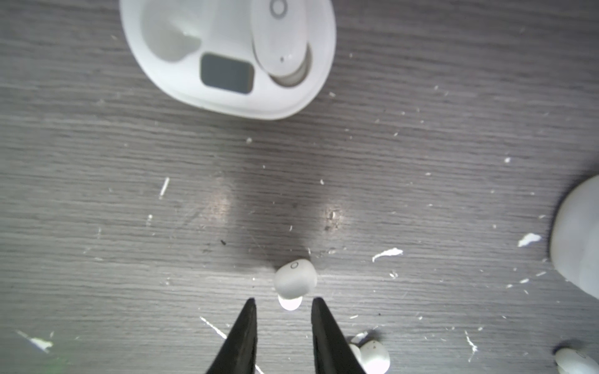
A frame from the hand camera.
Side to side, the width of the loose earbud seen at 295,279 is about 0.022 m.
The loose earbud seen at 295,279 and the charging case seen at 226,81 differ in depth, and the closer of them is the charging case.
